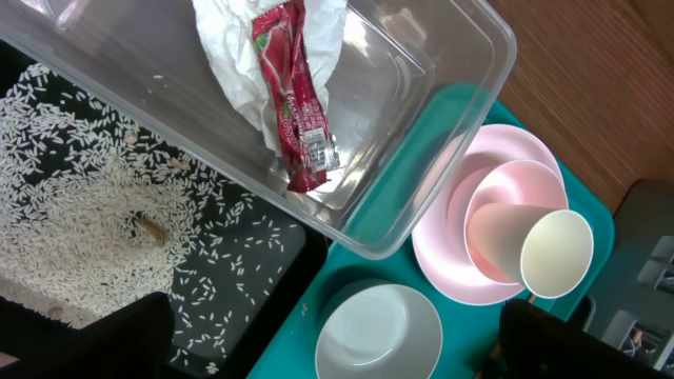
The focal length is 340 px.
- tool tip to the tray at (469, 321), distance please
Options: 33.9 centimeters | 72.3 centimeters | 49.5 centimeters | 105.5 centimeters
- 33.9 centimeters
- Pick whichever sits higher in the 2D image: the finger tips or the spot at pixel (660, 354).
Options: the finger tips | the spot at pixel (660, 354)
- the finger tips
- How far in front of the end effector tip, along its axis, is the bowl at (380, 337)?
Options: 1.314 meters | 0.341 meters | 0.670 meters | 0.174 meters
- 0.174 meters
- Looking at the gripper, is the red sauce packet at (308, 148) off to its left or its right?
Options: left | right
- left
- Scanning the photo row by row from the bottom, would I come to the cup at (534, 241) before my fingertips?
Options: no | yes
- no
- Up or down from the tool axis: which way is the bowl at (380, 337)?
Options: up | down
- down
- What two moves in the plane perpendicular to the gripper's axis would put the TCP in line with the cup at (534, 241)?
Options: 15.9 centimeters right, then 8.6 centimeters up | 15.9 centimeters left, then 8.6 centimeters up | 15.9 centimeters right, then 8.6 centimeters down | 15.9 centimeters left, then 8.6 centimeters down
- 15.9 centimeters right, then 8.6 centimeters down
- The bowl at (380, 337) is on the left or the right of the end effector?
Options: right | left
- right
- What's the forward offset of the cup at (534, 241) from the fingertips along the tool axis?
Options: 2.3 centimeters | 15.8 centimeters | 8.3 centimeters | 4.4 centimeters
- 15.8 centimeters
